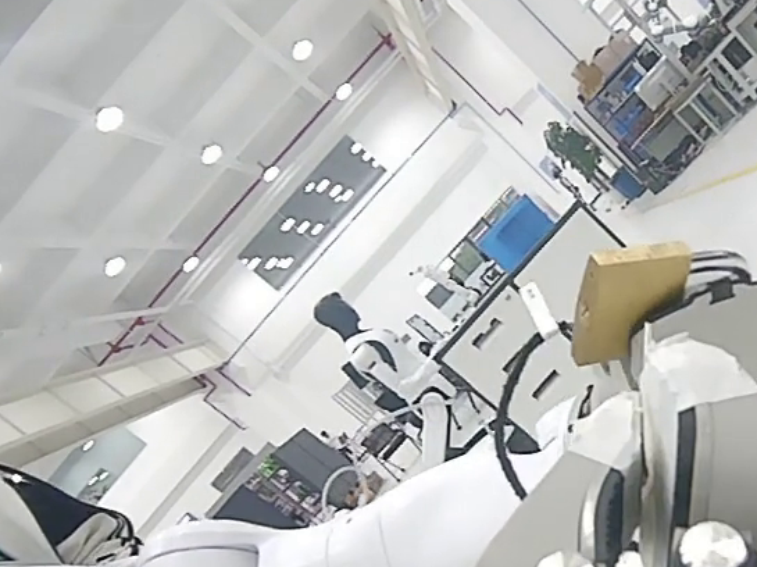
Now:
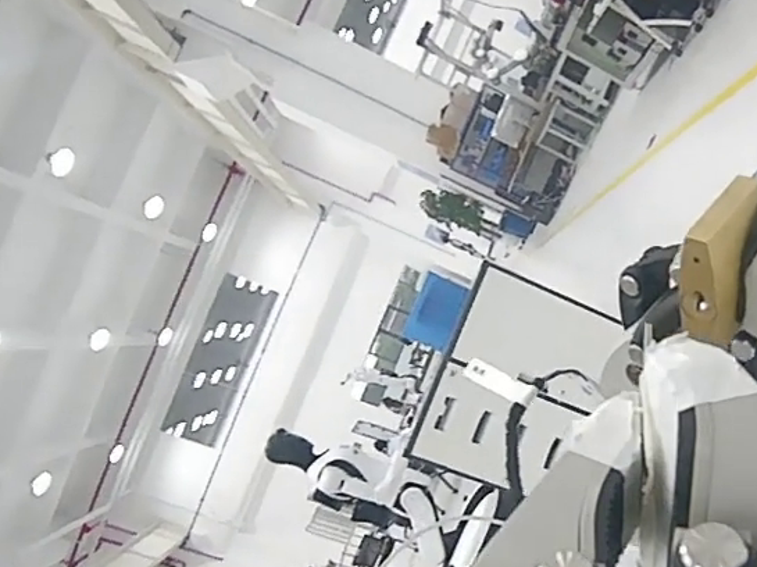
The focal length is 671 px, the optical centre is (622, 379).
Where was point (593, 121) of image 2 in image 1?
[736, 110]
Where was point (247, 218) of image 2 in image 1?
[383, 91]
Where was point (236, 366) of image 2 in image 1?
[325, 224]
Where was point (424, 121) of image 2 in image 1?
[576, 55]
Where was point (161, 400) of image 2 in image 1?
[247, 231]
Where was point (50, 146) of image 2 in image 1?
out of view
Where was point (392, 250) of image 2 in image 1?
[503, 167]
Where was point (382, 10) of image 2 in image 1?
out of view
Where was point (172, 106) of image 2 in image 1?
out of view
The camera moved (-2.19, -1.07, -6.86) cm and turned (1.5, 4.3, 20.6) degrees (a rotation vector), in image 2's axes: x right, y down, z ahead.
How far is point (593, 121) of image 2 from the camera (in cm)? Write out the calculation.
Match in image 1: (736, 110)
Lens distortion: small
Corrected for the turn = (736, 110) rotated by (-1.5, -4.3, -20.6) degrees = (588, 117)
Disparity in x = 588 − 593 = -5 px, too small to triangulate
Depth by eye ≈ 592.9 cm
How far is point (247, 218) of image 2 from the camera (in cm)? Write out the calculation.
Match in image 1: (383, 91)
Lens distortion: too large to triangulate
Depth by eye ≈ 608.7 cm
